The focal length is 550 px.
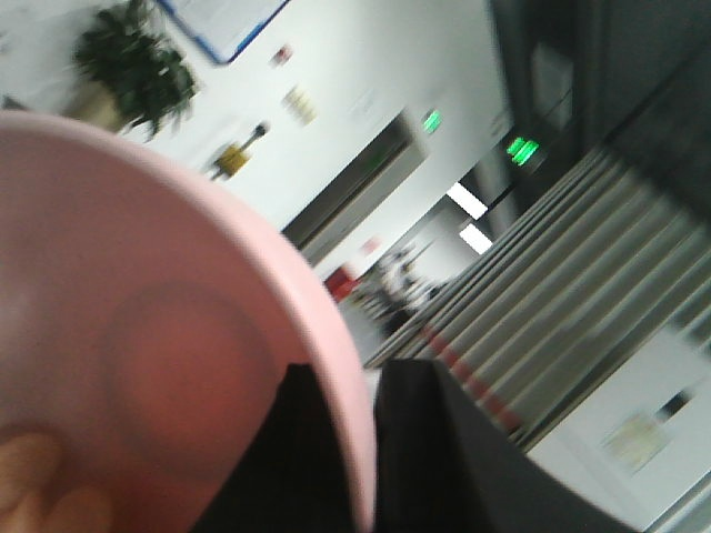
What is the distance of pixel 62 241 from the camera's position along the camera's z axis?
19.5 centimetres

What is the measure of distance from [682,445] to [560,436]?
57.1 centimetres

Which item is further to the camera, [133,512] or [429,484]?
[133,512]

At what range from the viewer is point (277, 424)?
11.9 cm

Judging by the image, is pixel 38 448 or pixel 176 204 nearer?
pixel 176 204

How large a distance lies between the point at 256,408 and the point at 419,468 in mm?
99

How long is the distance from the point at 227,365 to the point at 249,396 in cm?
1.4

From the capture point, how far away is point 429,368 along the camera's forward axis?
149mm

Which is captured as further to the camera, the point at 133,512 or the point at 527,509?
the point at 133,512

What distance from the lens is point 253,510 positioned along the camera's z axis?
0.303 feet

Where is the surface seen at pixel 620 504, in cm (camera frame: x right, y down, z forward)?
(133.9, 124.7, 274.5)

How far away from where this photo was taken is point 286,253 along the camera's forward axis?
0.151 m

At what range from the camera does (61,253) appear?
0.197 meters

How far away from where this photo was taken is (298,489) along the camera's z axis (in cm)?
9.9

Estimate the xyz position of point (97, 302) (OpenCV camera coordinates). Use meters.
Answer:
(-0.097, 0.019, 0.210)

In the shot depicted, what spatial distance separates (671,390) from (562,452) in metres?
0.644

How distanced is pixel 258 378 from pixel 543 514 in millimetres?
130

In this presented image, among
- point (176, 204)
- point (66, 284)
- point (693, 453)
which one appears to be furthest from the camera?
point (693, 453)

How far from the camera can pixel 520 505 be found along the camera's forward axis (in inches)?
3.64

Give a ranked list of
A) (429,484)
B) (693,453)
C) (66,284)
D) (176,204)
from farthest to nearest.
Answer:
1. (693,453)
2. (66,284)
3. (176,204)
4. (429,484)

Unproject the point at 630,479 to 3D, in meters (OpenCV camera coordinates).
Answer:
(1.403, 1.132, 2.775)

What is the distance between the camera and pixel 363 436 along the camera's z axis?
0.388 feet
